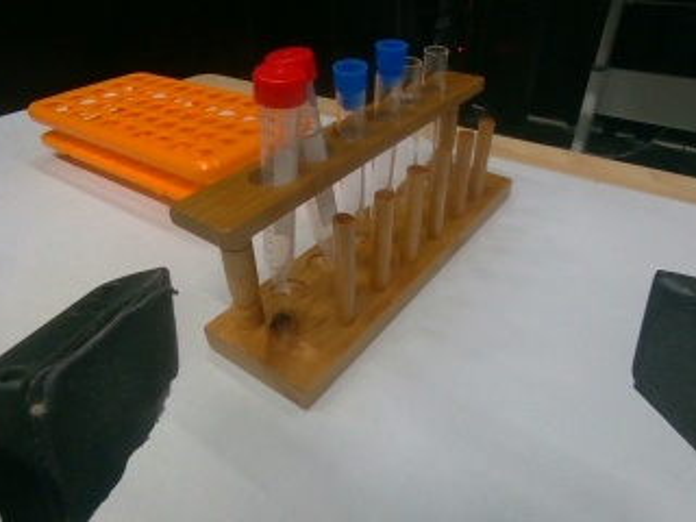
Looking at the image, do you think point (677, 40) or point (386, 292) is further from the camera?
point (677, 40)

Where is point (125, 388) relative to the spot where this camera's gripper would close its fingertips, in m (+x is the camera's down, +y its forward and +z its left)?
(0.013, -0.041, 0.044)

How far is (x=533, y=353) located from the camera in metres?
0.234

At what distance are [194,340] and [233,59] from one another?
1.598 metres

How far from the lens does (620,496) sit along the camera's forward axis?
176 millimetres

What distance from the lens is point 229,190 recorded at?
0.203 m

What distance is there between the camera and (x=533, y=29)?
1498 mm

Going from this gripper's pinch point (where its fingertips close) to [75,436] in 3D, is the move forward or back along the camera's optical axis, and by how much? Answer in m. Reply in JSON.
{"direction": "back", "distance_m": 0.051}

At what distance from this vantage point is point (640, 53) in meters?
1.691

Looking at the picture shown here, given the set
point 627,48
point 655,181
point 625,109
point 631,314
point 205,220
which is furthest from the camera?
point 627,48

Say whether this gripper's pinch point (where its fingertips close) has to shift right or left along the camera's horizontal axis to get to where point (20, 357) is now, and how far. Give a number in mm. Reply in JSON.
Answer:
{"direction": "left", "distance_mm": 51}

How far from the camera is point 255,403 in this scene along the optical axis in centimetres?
21.8

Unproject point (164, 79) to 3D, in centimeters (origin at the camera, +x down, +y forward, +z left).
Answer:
(-18.3, 47.6, 18.4)

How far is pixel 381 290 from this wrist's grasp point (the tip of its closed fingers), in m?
0.141

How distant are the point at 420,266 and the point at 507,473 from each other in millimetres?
120

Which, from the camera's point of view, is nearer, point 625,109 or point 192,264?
point 192,264

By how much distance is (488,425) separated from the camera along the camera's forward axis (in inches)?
8.00

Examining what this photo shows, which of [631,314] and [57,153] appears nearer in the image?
[631,314]

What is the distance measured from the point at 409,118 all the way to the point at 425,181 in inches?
1.92

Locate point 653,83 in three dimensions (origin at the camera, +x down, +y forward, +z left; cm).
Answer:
(-53.9, 140.9, -92.9)

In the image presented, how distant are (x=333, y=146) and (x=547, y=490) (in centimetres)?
17.7

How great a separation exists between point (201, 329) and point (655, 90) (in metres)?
1.641

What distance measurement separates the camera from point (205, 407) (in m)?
0.217

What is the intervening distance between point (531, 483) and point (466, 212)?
0.180 meters

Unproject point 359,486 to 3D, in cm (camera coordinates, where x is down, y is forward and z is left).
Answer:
(8.8, 18.4, -0.5)

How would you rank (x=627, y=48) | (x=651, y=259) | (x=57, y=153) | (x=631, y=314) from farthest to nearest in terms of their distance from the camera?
(x=627, y=48), (x=57, y=153), (x=651, y=259), (x=631, y=314)

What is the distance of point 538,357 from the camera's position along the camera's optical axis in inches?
9.10
